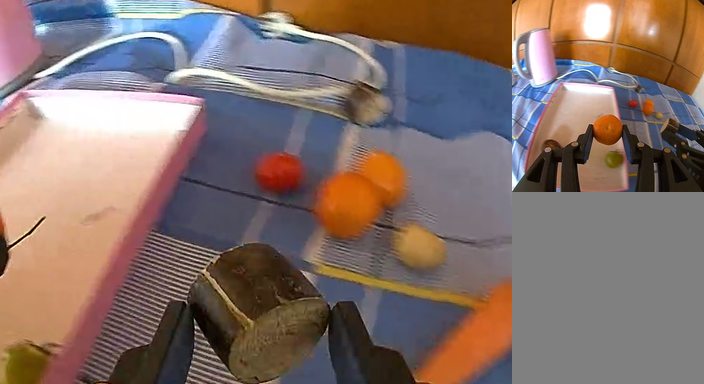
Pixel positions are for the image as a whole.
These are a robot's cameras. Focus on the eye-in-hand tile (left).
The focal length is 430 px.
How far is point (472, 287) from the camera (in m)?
0.219
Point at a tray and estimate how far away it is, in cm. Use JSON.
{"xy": [158, 171], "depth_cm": 25.9}
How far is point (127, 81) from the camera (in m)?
0.372
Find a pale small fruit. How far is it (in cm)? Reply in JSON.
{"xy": [418, 246], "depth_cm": 22.8}
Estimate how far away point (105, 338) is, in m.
0.207
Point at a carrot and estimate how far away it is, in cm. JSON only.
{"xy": [479, 342], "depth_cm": 17.4}
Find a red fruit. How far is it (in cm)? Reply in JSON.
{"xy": [278, 171], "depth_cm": 27.7}
